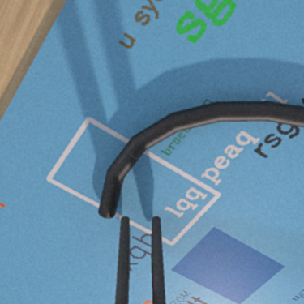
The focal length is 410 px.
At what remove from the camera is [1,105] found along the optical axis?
13.9 cm

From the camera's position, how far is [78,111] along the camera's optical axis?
137 millimetres

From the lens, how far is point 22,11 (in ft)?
0.403

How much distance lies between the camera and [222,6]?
0.391 feet

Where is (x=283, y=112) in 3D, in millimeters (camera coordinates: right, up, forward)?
(41, 12, 130)

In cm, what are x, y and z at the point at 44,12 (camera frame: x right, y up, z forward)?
(-3.2, 4.2, 12.3)

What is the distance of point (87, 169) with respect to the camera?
150 millimetres

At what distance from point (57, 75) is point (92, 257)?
0.080 metres

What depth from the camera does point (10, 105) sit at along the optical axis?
0.137 metres

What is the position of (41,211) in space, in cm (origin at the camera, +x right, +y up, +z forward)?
(-4.3, -2.3, 16.0)

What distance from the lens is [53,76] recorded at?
131 millimetres

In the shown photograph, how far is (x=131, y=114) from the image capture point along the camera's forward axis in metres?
0.138

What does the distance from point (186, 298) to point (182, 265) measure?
2.0 cm

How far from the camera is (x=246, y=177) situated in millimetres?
150
